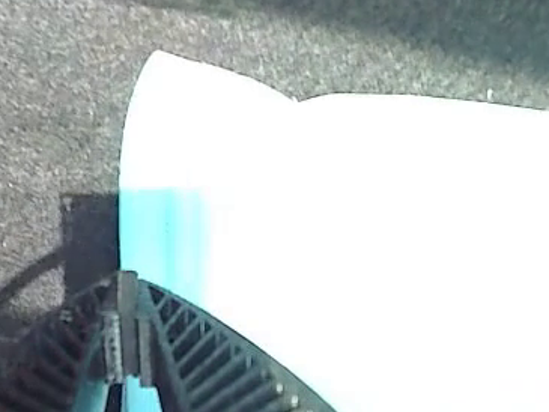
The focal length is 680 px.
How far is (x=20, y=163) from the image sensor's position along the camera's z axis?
0.554 feet

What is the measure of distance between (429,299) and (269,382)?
0.365ft

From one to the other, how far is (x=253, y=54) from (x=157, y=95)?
0.027 metres

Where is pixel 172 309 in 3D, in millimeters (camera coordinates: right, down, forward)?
(-18, 19, 122)

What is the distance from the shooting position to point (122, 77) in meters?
0.169

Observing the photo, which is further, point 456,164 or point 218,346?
point 456,164

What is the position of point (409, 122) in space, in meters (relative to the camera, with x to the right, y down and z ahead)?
(0.037, -0.023, 0.193)

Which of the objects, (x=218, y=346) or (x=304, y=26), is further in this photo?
(x=304, y=26)

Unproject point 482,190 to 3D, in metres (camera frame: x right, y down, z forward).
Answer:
(0.058, -0.004, 0.202)

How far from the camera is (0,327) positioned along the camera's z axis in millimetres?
179

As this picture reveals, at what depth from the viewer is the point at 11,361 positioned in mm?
99

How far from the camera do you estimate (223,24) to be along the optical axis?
0.173m

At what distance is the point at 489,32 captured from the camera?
0.188 meters

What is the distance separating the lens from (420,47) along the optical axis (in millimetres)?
185

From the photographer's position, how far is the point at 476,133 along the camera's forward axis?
0.198 meters

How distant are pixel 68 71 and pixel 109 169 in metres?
0.027

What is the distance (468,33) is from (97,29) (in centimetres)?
9.7

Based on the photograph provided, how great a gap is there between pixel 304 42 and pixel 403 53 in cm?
2.7

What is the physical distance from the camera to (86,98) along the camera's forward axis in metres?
0.168

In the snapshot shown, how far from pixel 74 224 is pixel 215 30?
0.062 metres
